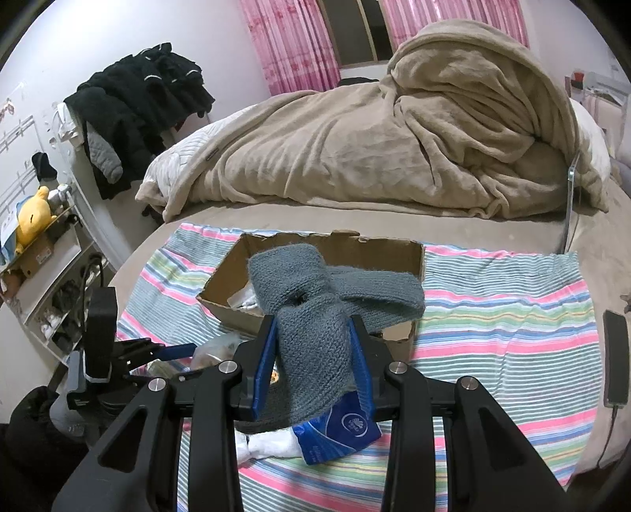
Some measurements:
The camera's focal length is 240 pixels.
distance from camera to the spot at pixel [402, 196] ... 0.45 m
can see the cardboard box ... true
